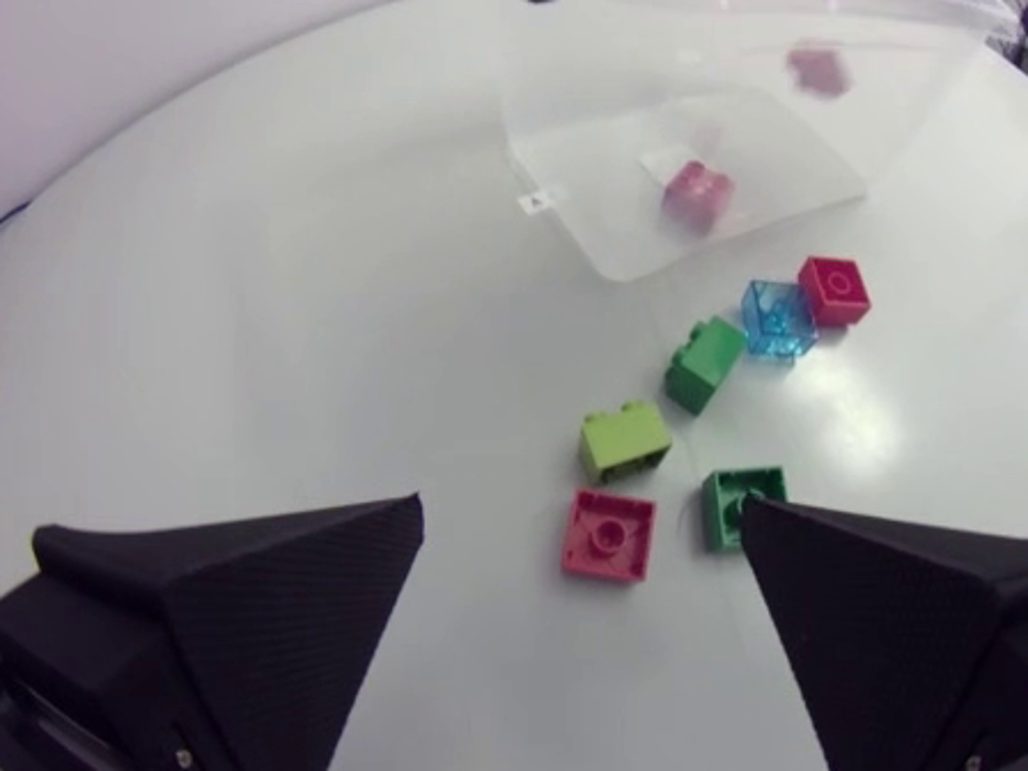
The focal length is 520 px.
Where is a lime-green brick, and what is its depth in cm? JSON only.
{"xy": [625, 437], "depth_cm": 19.8}
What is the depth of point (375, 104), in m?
0.336
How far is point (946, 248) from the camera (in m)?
0.305
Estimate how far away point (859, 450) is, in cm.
23.3
